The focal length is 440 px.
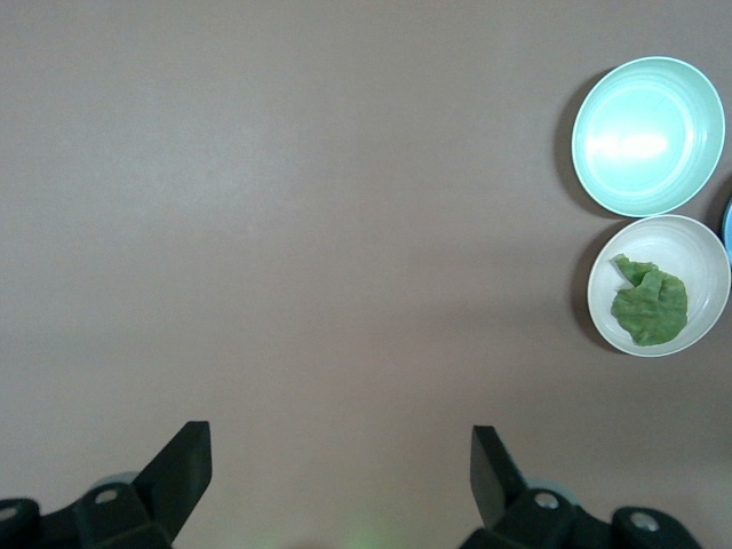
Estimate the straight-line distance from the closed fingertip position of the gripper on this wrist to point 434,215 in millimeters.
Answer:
470

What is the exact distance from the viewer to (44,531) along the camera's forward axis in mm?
98

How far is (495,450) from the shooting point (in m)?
0.131

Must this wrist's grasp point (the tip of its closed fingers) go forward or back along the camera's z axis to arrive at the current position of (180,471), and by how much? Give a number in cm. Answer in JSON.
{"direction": "back", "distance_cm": 3.8}

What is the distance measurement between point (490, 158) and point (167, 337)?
19.97 inches

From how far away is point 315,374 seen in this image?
2.081 ft

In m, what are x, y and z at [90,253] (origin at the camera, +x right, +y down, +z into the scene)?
(-0.378, -0.035, 0.597)

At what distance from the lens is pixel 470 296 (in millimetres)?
620

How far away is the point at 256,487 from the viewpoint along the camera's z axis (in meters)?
0.663

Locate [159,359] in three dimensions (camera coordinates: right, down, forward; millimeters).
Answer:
(-298, 114, 625)

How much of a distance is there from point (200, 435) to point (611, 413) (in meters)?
0.678

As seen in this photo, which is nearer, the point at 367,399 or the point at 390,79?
the point at 390,79

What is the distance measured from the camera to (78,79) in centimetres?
55.8

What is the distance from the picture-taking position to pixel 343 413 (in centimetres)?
64.5

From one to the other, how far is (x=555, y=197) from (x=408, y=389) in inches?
13.24

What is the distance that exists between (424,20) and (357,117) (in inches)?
5.77

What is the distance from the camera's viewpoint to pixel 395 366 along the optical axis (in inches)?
25.00

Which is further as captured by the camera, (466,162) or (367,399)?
(367,399)

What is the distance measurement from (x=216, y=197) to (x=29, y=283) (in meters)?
0.287

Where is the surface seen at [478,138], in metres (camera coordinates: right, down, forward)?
(0.144, -0.185, 0.584)

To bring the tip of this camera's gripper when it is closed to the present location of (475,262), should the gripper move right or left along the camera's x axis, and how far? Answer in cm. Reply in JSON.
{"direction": "right", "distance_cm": 15.6}

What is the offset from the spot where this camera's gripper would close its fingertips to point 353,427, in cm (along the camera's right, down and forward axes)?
(-1.3, 15.5, 48.5)

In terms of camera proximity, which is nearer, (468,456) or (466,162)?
(466,162)

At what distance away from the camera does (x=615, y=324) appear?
0.625 meters

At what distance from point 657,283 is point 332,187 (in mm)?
461
